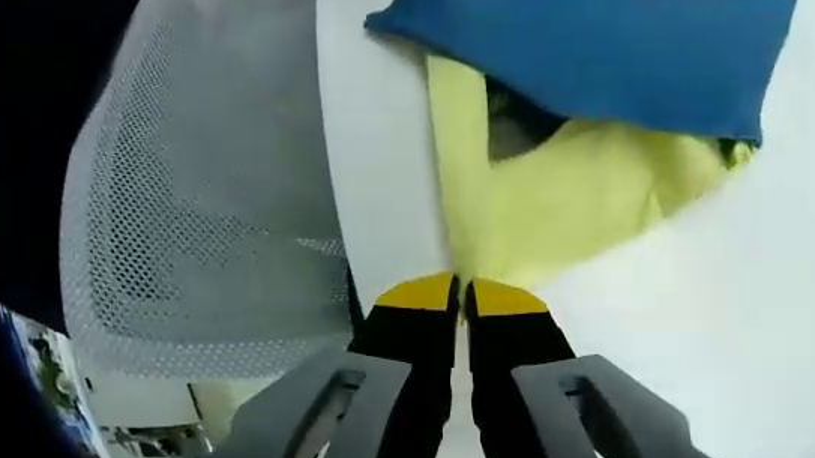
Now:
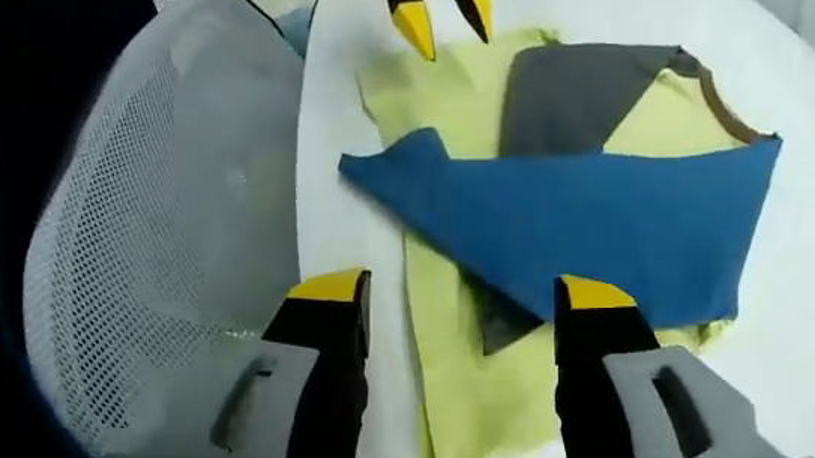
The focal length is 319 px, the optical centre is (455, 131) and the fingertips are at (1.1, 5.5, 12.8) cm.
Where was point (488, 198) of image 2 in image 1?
[497, 14]
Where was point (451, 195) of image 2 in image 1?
[461, 14]
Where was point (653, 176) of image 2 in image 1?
[662, 4]
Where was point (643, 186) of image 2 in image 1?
[650, 9]
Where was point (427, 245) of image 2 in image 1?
[447, 60]
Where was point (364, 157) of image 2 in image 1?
[385, 9]
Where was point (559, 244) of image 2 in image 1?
[574, 57]
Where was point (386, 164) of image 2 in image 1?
[401, 3]
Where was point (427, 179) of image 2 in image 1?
[437, 5]
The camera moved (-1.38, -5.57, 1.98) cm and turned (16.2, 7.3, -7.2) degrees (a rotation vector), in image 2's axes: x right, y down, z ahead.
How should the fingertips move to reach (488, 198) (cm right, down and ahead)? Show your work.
In image 1: (497, 14)
Lens distortion: too large to triangulate
Depth ~ 19.7 cm
Right of the camera = (x - centre x) * depth / focal length = (488 - 455) * 19.7 / 319 = 2.0 cm
Down from the camera = (y - centre y) * depth / focal length = (198 - 131) * 19.7 / 319 = 4.1 cm
From the fingertips = (right, down, depth) - fingertips = (2.0, 4.1, 19.7) - (1.1, 5.5, 12.8) = (0.9, -1.4, 6.9) cm
Would the fingertips close on that exact spot? no
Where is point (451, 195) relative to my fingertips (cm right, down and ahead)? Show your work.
In image 1: (461, 14)
Lens distortion: small
With the camera's turn undone = (461, 14) rotated by (-16.2, -7.3, 7.2) degrees = (429, 108)
Shift in y = 108 - 195 = -87 px
Pixels from centre = 108 - 131 = -23 px
Depth = (focal length * move down - pixels from centre * move ahead) / shift = (319 * (-5.57) - (-23) * 1.98) / (-87) = (-1776.83 - (-45.54)) / (-87) = -1731.29 / (-87) = 19.9 cm
Right of the camera = (x - centre x) * depth / focal length = (451 - 455) * 19.9 / 319 = -0.2 cm
Down from the camera = (y - centre y) * depth / focal length = (195 - 131) * 19.9 / 319 = 4.0 cm
From the fingertips = (right, down, depth) - fingertips = (-0.2, 4.0, 19.9) - (1.1, 5.5, 12.8) = (-1.3, -1.5, 7.1) cm
Would the fingertips close on that exact spot? no
